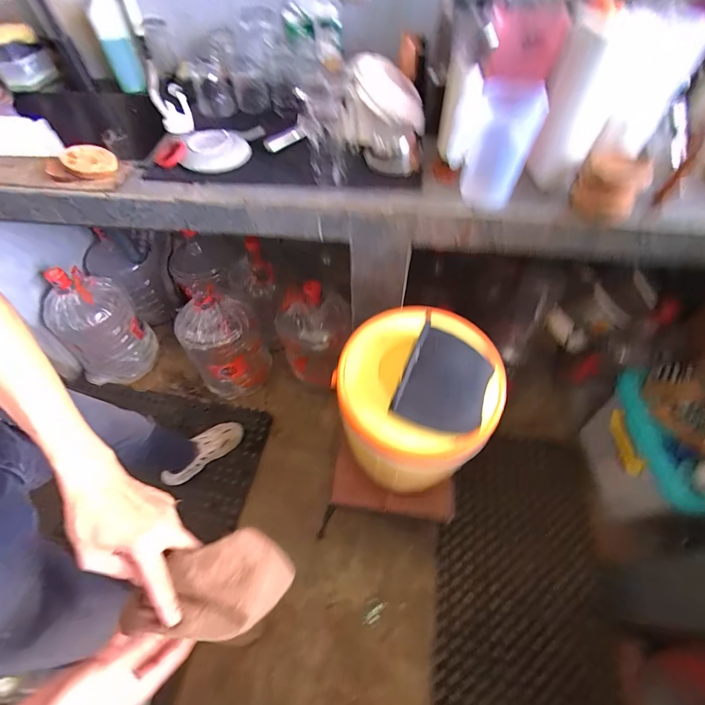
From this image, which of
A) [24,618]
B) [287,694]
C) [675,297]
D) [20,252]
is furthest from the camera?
[20,252]

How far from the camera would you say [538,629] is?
1.096m

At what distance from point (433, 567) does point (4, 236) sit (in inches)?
71.69

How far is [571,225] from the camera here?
2.256ft

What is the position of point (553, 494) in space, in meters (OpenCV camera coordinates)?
(0.703, 0.497, 1.258)

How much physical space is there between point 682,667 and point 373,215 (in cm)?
139.4

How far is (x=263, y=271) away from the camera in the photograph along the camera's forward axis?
1.352 meters

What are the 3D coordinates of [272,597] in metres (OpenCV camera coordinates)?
(-0.097, 0.297, 0.435)

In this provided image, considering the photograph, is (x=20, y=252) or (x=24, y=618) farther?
(x=20, y=252)

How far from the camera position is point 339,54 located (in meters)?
0.974

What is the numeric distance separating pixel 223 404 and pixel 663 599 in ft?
5.230

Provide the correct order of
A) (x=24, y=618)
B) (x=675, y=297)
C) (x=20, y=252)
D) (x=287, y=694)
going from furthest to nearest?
(x=20, y=252), (x=675, y=297), (x=287, y=694), (x=24, y=618)

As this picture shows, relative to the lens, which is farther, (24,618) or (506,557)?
(506,557)

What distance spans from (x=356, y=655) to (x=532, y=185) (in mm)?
1328

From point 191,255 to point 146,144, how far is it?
447mm

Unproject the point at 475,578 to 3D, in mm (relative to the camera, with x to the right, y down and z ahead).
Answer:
(395, 729, 1157)

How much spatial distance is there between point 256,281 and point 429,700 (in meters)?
1.420

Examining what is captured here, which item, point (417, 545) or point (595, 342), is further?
point (595, 342)

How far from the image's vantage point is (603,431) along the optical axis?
125.3cm

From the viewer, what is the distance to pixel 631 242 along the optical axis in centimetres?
69.9

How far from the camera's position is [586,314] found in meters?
1.121

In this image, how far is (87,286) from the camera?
1.383 metres

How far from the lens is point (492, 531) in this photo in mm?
1240
